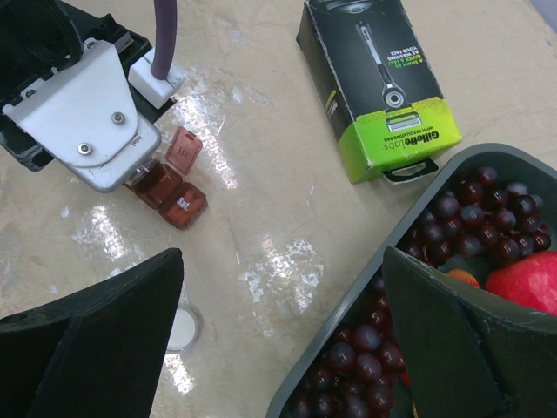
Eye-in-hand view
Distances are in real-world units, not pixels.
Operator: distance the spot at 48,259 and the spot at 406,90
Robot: 0.37 metres
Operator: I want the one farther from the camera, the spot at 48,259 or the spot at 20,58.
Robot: The spot at 48,259
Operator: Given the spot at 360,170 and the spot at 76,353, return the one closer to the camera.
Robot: The spot at 76,353
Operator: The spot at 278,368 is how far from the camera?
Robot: 0.31 metres
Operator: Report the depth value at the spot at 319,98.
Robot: 0.37 metres
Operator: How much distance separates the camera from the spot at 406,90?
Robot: 0.32 metres
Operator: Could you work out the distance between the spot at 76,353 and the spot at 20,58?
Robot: 0.17 metres
